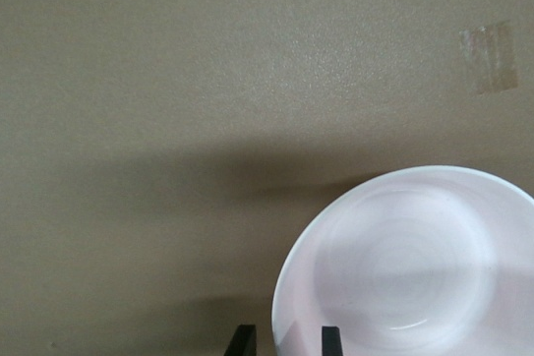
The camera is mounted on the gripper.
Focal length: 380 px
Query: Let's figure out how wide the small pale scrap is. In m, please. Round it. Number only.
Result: 0.02
